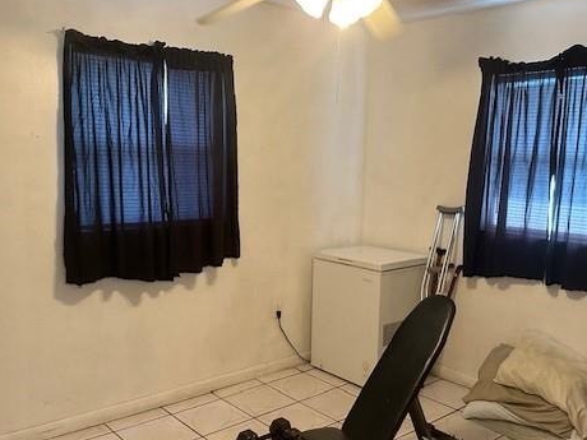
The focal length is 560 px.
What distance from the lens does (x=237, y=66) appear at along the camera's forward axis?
141 inches

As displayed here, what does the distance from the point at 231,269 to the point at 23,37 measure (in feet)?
5.82

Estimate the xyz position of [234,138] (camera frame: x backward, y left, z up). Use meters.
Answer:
(-3.52, 0.37, 0.51)

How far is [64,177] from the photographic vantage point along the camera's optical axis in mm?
2958

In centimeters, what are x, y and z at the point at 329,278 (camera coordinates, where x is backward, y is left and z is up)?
(-396, -26, -42)

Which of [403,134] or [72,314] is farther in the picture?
[403,134]

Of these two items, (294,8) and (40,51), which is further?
(294,8)

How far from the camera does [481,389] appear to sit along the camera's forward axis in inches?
132

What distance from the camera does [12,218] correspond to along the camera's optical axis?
284 cm

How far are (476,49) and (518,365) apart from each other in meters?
2.01

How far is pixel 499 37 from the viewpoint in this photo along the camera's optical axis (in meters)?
3.55

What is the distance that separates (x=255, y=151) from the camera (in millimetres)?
3725

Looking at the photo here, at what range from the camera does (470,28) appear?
12.1 ft

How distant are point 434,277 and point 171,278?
5.75ft

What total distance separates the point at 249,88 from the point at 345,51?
945mm

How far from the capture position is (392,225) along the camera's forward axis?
4237mm

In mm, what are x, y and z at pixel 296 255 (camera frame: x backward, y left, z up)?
(-4068, -24, -260)

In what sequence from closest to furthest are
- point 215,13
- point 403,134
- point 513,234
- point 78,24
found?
point 215,13 < point 78,24 < point 513,234 < point 403,134

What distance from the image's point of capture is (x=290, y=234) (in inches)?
158

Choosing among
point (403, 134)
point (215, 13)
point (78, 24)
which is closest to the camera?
point (215, 13)

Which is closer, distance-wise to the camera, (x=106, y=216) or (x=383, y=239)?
(x=106, y=216)

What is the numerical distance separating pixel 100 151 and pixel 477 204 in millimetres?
2299

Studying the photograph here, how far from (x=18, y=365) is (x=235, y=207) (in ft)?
4.92
